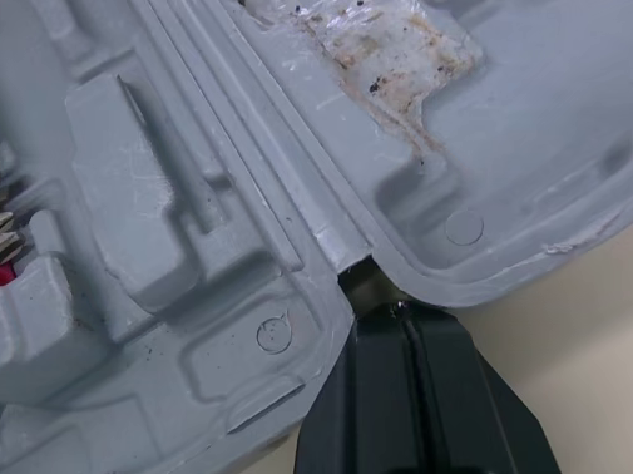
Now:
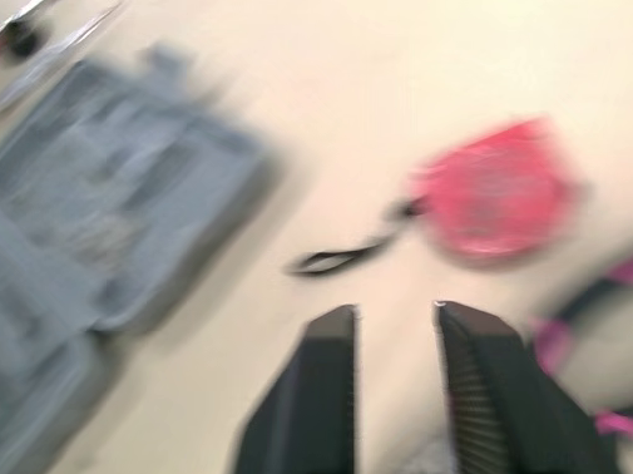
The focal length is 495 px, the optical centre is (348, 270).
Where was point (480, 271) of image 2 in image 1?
out of view
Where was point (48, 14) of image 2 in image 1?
out of view
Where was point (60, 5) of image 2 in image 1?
out of view
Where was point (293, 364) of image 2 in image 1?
on the gripper
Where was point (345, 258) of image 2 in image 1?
out of view
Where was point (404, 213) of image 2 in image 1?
out of view
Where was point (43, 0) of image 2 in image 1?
out of view
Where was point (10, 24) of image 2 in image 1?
out of view
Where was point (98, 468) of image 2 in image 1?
out of view
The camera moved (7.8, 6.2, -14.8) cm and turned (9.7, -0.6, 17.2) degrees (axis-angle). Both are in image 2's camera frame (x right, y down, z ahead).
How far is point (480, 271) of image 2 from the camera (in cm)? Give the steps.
Match in image 1: out of view, so can't triangulate
Depth: about 20.9 cm
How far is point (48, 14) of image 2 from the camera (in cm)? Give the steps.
Match in image 1: out of view, so can't triangulate
Depth: about 44.5 cm
